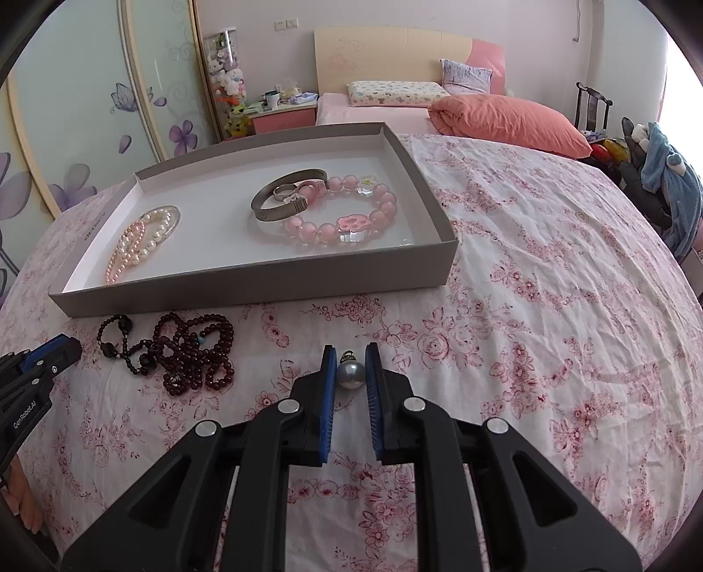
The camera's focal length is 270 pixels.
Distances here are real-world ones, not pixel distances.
Prompt: How long would a straight line from the point at (280, 274) to the point at (501, 327) be?
Response: 0.120 metres

Prompt: How long would a straight line from the point at (562, 380) to the point at (193, 187) be?
Response: 0.362 metres

Prompt: How long would a straight line from the point at (299, 54) to the point at (382, 378) be?
Response: 2.198 metres

Prompt: Which one is less deep in the scene, the point at (382, 378) or the point at (501, 327)?
Response: the point at (382, 378)

Prompt: For my depth test, please say which of the point at (562, 380) and the point at (299, 54) is the farther object.
Response: the point at (299, 54)

Prompt: Can you see whether the point at (407, 193) or the point at (193, 187) is farther from the camera?
Response: the point at (193, 187)

Prompt: Report the depth value at the point at (280, 274).
Response: 0.130 metres

